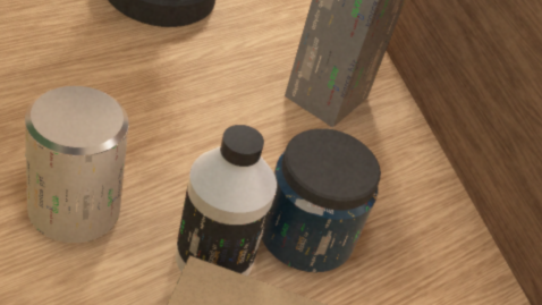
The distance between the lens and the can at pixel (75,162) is 0.560 m.
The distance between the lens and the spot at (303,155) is 0.615 m.
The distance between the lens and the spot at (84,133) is 0.566 m.
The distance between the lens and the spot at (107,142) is 0.565 m.
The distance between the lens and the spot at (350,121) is 0.807 m.
